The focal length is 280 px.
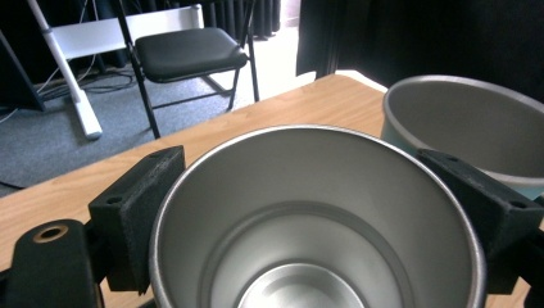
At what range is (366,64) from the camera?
148.4 centimetres

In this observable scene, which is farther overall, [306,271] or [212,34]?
[212,34]

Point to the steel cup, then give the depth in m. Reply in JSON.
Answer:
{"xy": [314, 218], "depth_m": 0.093}

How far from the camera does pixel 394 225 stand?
0.079 meters

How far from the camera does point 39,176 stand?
111.4cm

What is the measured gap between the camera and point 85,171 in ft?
1.036

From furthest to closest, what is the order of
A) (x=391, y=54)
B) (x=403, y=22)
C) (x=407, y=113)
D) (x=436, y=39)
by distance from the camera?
1. (x=391, y=54)
2. (x=403, y=22)
3. (x=436, y=39)
4. (x=407, y=113)

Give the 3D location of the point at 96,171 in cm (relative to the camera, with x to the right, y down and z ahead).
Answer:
(-19.9, 2.0, 31.7)

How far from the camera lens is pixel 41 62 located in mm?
1482

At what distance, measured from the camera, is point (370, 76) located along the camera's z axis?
1482 millimetres

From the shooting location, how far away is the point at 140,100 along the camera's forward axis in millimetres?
1559

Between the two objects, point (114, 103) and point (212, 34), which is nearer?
point (212, 34)

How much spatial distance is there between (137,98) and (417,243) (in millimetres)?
1733

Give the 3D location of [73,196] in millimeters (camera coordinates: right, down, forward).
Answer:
(-206, 45, 288)

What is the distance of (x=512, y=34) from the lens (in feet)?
2.915

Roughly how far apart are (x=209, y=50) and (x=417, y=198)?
3.407ft

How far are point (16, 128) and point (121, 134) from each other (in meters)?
0.518

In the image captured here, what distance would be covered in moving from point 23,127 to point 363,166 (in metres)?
1.768
